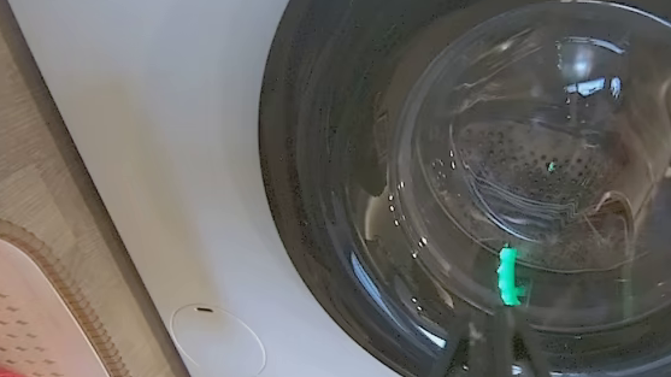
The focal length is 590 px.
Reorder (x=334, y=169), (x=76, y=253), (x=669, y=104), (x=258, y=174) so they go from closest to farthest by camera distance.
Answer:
(x=669, y=104), (x=334, y=169), (x=258, y=174), (x=76, y=253)

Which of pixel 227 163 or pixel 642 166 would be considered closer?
pixel 642 166

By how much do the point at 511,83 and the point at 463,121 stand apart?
0.051 metres

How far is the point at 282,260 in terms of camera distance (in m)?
0.603

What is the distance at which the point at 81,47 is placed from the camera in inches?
22.58

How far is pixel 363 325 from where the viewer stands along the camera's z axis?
1.810 feet

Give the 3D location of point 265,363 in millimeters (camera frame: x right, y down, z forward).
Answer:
(-77, 197, 697)

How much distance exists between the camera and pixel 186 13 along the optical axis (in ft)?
1.690

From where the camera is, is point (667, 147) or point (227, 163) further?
point (227, 163)

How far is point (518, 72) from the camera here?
0.452 m

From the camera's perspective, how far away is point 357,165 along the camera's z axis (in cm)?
49.7

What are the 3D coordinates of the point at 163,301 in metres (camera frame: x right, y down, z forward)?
(-0.182, 0.125, 0.709)

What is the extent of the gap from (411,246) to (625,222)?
18.9 cm

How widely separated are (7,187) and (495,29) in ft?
1.454

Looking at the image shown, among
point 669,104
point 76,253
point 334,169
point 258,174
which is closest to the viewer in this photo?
point 669,104

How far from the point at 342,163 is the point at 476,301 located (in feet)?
0.578

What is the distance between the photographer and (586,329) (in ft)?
1.650

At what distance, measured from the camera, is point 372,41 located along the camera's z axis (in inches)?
17.58

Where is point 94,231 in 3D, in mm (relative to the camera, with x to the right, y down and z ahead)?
(-236, 47, 683)

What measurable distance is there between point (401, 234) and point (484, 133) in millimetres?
115

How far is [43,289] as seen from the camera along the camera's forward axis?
0.458m

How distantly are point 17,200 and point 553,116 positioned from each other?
0.474 m

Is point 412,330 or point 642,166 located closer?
point 642,166
